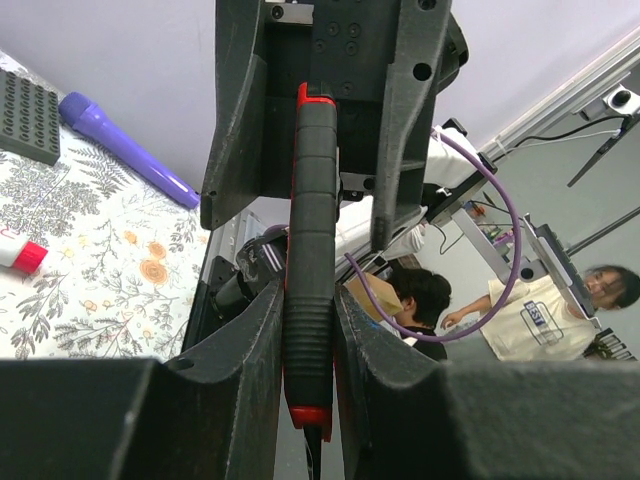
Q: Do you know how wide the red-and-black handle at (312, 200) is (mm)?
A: Looks like 16 millimeters.
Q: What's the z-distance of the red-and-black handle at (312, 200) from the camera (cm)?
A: Around 13.8 centimeters.
